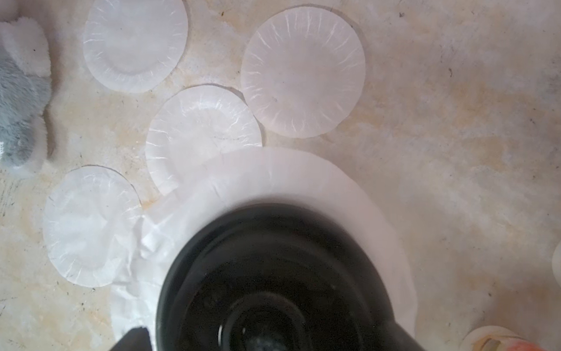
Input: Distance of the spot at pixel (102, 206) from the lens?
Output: roughly 29.8cm
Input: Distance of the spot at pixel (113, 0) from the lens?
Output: roughly 30.7cm
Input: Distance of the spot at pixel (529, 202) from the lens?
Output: roughly 27.5cm
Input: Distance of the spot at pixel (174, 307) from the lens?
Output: roughly 9.5cm
